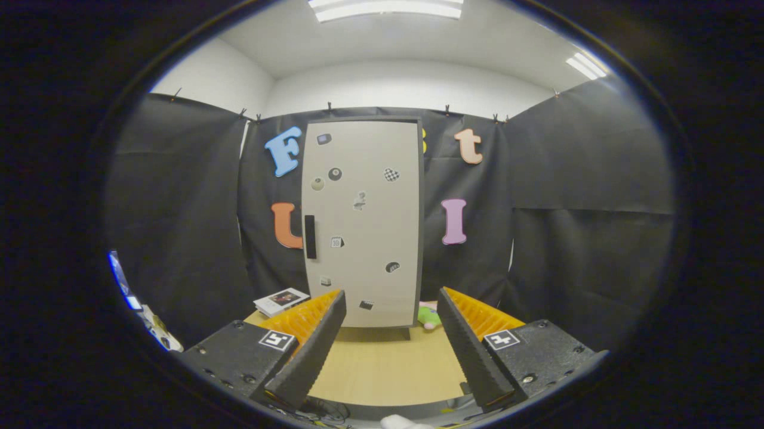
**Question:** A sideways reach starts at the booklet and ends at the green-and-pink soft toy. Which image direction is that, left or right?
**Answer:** right

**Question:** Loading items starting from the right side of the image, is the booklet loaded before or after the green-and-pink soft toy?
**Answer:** after

